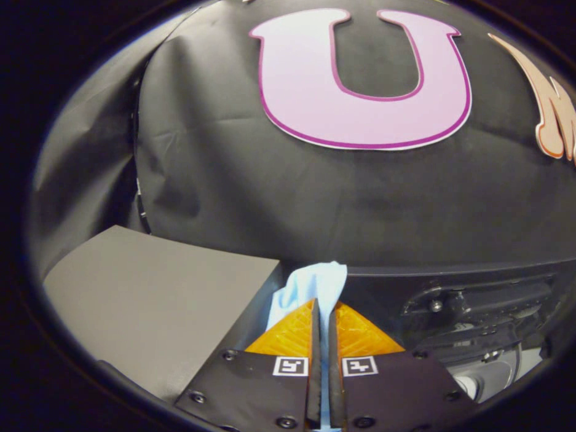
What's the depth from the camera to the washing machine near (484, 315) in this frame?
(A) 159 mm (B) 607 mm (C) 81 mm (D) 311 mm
(C)
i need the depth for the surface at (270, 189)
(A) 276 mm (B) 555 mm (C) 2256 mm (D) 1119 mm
(A)
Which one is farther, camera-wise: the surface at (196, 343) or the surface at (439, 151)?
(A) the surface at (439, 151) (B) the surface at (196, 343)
(A)
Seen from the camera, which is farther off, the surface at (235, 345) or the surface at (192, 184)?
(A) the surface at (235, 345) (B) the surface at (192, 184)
(B)
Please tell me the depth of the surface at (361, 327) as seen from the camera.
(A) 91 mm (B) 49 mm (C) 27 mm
(A)
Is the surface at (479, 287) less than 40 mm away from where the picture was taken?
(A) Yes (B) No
(B)
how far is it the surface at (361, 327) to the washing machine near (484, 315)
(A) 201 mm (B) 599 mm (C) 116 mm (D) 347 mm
(C)
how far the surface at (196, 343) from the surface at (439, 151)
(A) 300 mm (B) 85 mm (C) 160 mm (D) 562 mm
(A)
